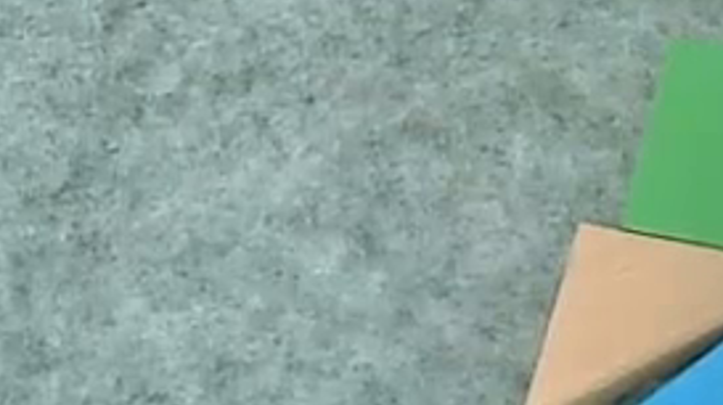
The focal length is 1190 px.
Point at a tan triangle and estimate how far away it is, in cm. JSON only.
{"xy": [644, 321], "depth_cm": 16.1}
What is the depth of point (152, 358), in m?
0.184
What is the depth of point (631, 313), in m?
0.162
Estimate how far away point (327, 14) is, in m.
0.205
